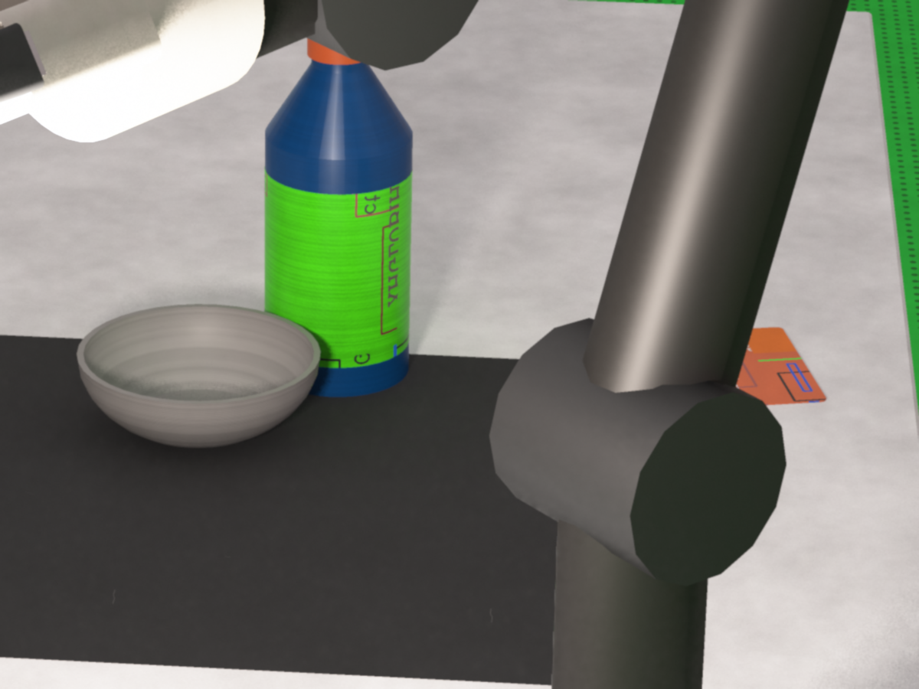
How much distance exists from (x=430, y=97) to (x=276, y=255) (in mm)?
401

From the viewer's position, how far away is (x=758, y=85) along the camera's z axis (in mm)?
1253

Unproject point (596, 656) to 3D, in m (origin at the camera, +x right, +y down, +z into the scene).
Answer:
(0.046, 0.106, 1.312)

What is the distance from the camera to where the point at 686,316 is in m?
1.270

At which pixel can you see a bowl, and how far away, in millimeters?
(198, 372), 1812 millimeters

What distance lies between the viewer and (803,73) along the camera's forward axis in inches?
49.49

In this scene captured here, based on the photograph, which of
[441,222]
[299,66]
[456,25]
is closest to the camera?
[456,25]

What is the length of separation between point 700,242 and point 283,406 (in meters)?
0.504

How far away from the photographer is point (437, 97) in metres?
2.182

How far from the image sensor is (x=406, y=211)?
1798 mm

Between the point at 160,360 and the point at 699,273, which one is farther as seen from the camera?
the point at 160,360

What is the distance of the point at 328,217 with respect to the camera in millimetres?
1776

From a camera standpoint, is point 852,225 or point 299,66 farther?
point 299,66

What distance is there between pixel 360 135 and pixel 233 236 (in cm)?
23.7

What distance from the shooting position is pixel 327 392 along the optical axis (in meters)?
1.812

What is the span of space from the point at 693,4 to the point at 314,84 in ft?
1.736

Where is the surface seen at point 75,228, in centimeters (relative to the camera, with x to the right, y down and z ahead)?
(-19.7, -6.0, 199.5)

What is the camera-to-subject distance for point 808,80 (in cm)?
125.9
